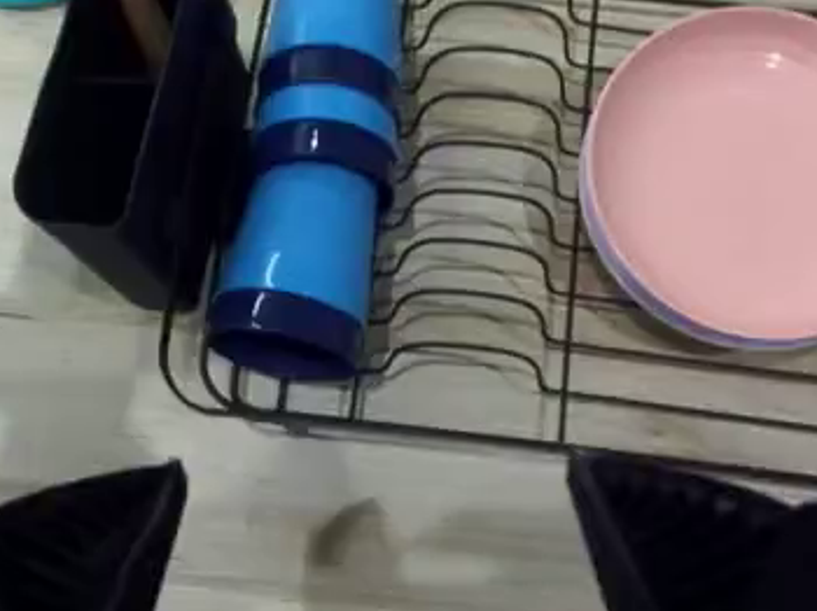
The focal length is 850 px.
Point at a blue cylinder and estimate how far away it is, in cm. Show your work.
Pixel: (311, 180)
Opposite edges: (282, 377), (301, 161)
Size in the image = √((301 - 282)² + (377 - 161)²) = 217 px
Physical size ≈ 11.0 cm
Distance from the camera = focal length × physical size / size in the image = 850 × 11.0 / 217 = 43.1 cm
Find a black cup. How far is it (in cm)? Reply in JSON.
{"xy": [110, 134], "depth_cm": 40.8}
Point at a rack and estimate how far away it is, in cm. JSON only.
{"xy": [542, 390], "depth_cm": 46.7}
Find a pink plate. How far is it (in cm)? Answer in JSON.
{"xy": [752, 180], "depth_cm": 45.0}
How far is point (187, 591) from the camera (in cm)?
45.0
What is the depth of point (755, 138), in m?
0.45
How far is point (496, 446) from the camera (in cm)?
46.2
